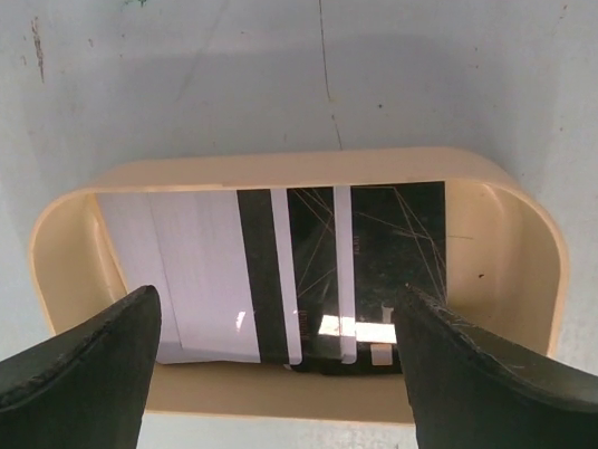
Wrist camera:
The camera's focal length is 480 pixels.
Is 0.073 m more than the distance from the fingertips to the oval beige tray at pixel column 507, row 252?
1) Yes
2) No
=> 2)
